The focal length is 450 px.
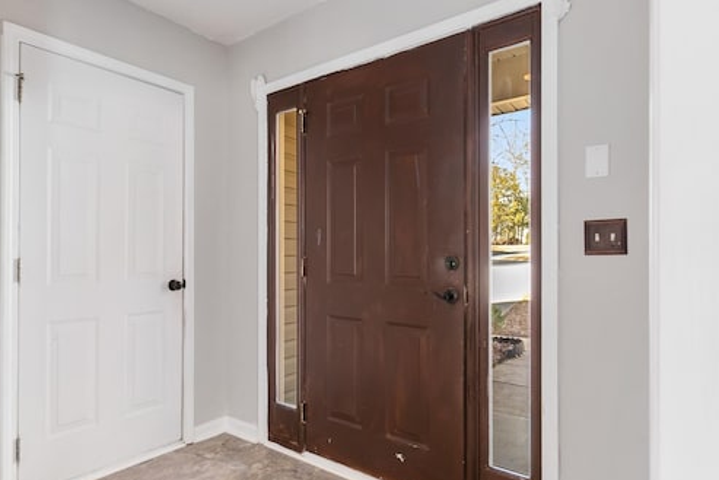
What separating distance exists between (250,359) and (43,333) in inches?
44.5

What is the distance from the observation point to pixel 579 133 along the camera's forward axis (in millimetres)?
1734

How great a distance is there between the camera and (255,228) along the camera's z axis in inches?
108

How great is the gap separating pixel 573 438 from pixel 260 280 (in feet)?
5.82

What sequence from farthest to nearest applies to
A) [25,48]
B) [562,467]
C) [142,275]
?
[142,275], [25,48], [562,467]

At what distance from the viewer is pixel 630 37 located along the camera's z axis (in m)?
1.66

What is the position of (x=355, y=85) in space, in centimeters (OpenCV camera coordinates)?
(-3, -78, 233)

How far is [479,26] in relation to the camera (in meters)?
1.96

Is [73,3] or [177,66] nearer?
[73,3]

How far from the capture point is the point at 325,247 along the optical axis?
2.40m

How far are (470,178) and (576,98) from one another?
0.46 meters

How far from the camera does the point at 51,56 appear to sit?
6.89 feet

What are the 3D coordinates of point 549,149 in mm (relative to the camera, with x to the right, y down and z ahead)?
(700, -333, 1767)

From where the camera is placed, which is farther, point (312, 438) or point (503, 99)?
point (312, 438)

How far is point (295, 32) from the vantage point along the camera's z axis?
102 inches

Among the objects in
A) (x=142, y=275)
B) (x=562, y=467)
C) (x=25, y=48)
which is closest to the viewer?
(x=562, y=467)

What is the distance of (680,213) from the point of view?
0.55 metres

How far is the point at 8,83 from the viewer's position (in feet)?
6.33

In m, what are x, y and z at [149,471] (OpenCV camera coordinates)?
(-1.10, 1.21, 2.23)

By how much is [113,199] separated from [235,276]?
33.6 inches

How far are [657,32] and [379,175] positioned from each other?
1.66 meters

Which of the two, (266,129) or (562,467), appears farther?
(266,129)

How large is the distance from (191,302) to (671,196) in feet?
8.39
